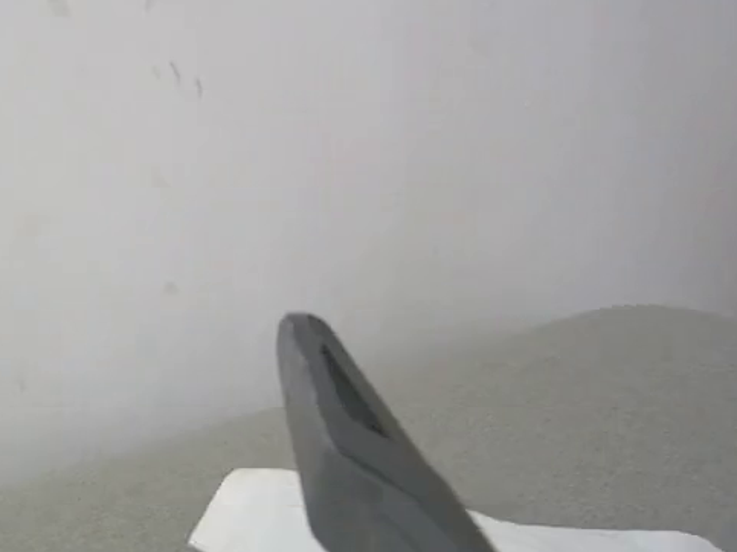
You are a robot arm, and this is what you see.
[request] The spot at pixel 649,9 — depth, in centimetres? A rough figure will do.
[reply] The distance from the camera to the spot at pixel 649,9 comes out to 77cm.
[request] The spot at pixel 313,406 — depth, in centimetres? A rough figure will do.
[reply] The distance from the camera to the spot at pixel 313,406 comes out to 9cm.
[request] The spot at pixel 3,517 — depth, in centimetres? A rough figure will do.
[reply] The distance from the camera to the spot at pixel 3,517 comes out to 37cm.
